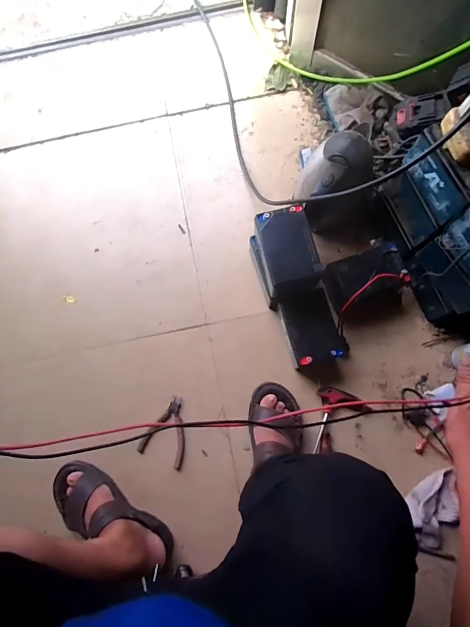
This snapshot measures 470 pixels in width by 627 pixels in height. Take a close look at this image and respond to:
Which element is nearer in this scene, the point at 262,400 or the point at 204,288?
the point at 262,400

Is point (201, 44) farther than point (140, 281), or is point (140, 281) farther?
point (201, 44)

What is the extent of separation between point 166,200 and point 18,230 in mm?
395

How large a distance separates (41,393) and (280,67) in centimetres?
105.6

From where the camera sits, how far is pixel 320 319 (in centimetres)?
79.3

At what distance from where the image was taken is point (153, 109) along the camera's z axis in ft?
3.338

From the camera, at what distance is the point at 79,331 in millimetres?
912

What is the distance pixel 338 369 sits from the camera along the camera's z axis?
850 mm

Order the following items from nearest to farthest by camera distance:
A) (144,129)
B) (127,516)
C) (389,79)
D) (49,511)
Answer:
(127,516)
(49,511)
(389,79)
(144,129)

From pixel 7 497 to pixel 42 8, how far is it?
141.2 cm

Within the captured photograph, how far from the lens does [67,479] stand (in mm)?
782

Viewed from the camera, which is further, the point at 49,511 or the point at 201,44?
the point at 201,44

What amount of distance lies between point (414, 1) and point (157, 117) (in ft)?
2.092

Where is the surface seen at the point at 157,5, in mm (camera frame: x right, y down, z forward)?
(-233, -933, 1115)

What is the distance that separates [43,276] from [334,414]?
794 millimetres

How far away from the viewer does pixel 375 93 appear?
896 millimetres

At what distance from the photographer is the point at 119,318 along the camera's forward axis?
35.60 inches

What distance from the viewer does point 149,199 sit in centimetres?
93.8

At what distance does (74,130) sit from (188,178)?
35.5 centimetres

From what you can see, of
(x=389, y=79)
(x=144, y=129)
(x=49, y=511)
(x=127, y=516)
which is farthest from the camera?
(x=144, y=129)

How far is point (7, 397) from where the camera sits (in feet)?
2.855

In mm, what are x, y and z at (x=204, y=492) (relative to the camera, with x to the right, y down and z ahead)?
(-66, 392, 806)

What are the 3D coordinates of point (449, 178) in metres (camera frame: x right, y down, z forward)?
(0.368, -0.232, 0.633)
